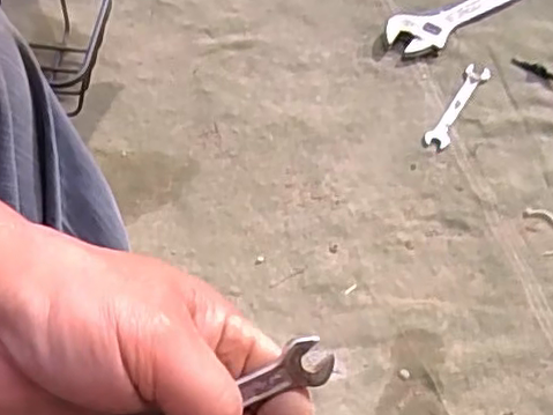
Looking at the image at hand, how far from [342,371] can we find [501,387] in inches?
6.26

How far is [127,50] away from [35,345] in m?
0.798

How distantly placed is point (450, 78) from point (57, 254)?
0.798m

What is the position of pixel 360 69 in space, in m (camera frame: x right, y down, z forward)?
(0.104, -0.174, 0.975)

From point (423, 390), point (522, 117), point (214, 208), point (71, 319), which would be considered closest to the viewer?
point (71, 319)

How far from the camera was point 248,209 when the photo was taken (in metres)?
0.848

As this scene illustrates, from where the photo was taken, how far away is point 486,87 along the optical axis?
38.04 inches

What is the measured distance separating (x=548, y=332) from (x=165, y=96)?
52.5 cm

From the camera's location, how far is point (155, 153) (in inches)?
34.78

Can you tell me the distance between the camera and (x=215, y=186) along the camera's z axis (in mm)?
862

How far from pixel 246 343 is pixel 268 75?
2.416ft

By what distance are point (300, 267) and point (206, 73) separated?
30.6 cm

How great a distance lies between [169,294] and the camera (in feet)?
0.810

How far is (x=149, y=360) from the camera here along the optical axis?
8.99 inches

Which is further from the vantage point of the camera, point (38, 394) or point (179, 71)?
point (179, 71)

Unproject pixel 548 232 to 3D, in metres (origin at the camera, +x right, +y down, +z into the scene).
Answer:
(0.301, 0.031, 0.869)

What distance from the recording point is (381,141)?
0.925m

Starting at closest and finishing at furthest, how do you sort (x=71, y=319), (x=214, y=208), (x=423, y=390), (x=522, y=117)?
1. (x=71, y=319)
2. (x=423, y=390)
3. (x=214, y=208)
4. (x=522, y=117)

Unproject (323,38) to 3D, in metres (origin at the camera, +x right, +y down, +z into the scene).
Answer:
(0.059, -0.221, 1.000)

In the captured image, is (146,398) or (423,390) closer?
(146,398)

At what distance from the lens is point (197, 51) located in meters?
0.982

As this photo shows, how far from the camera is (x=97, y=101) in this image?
36.67 inches

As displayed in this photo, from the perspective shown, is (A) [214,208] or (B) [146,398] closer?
(B) [146,398]
